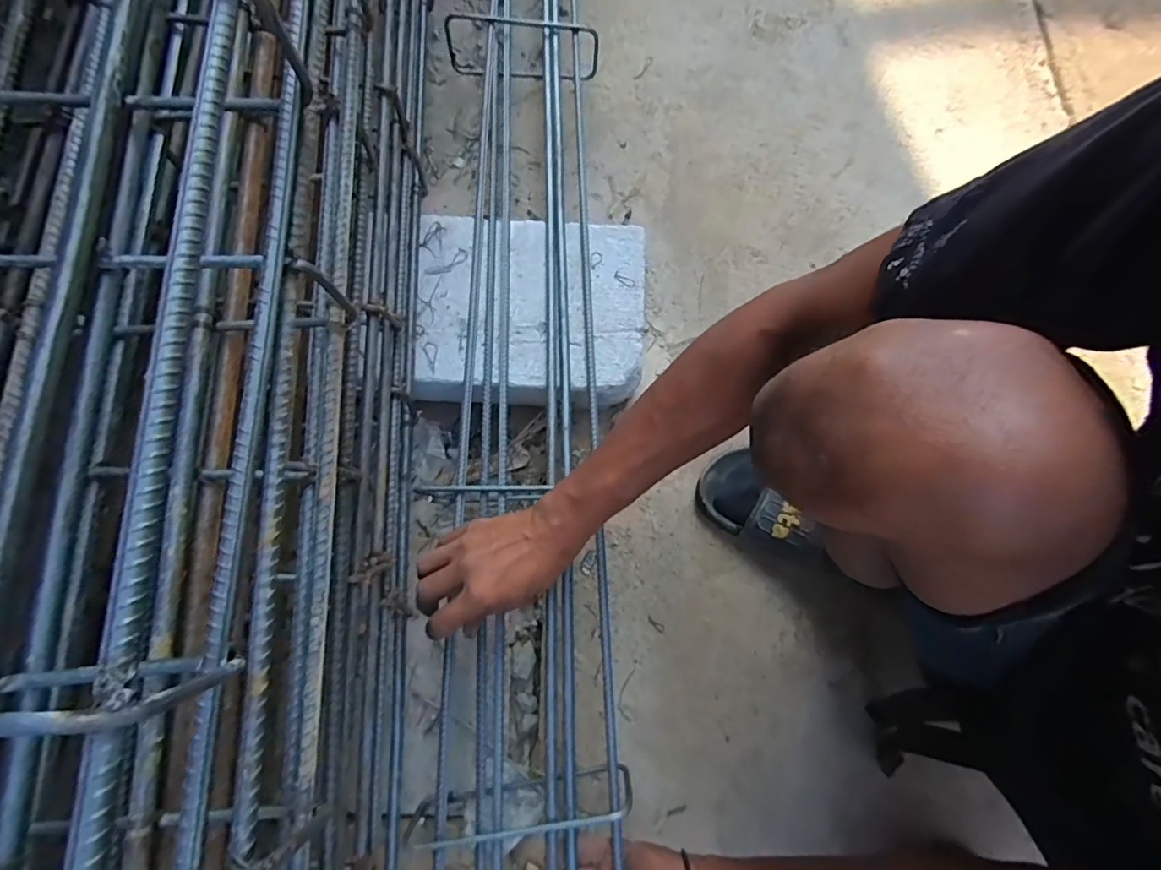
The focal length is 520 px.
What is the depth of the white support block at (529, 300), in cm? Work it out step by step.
Endpoints: (416, 310), (644, 310)
Real size ~ 26.1 cm
Size in the image = 644 - 416 = 228 px
Distance = focal length * real size / size in the image = 520 * 26.1 / 228 = 59.5 cm
